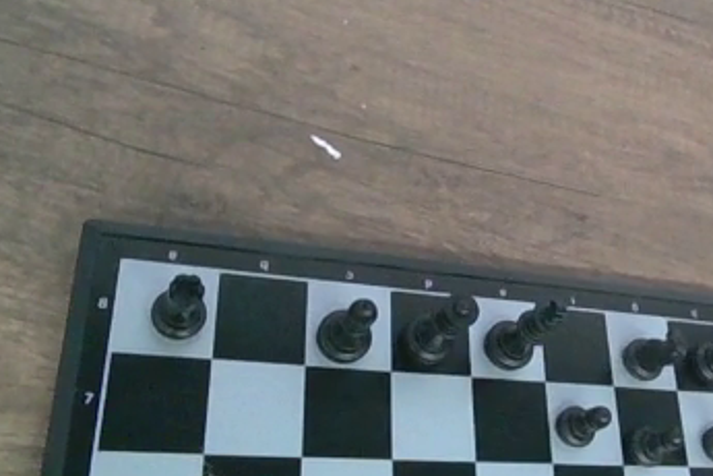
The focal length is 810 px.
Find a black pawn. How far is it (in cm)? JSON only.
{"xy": [346, 330], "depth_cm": 29.0}
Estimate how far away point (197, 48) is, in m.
0.339
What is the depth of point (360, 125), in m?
0.356
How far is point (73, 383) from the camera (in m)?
0.252
